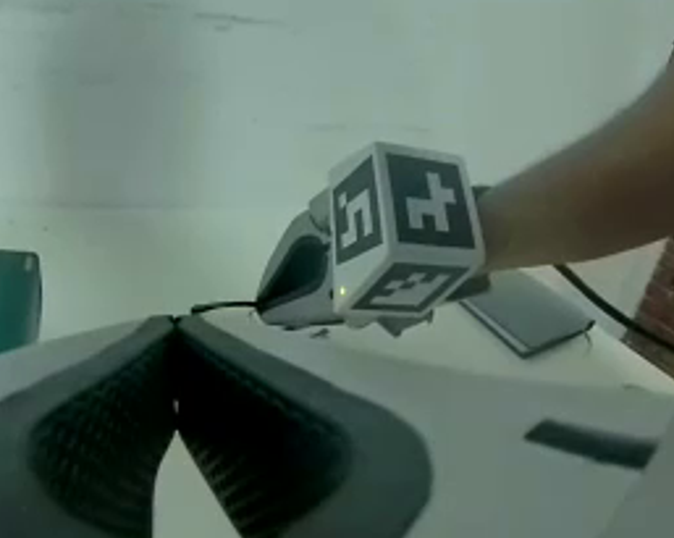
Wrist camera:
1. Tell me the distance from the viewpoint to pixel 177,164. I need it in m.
About 0.52 m.
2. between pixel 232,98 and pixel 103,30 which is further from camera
Pixel 232,98.
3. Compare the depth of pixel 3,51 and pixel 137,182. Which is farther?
Pixel 137,182.
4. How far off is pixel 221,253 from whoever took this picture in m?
About 0.49 m.
